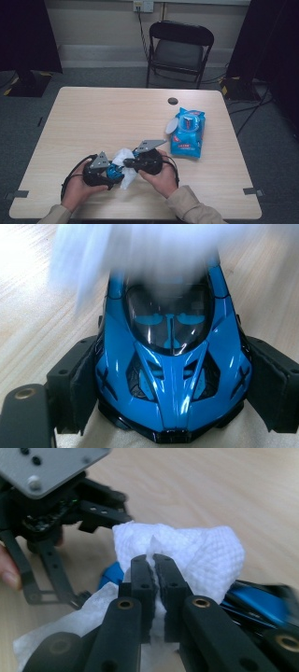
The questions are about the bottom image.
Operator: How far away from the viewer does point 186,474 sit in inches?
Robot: I'd say 11.7 in.
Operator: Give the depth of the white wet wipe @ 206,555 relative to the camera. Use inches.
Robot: Somewhere near 4.2 in.
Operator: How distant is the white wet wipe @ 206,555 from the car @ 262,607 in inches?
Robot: About 2.7 in.
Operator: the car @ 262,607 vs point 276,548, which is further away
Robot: That would be point 276,548.
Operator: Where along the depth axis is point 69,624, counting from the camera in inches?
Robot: Somewhere near 3.4 in.
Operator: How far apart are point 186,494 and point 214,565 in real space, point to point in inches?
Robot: The distance is about 7.3 in.
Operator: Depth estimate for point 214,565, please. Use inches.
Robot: It's roughly 4.3 in from the lens.
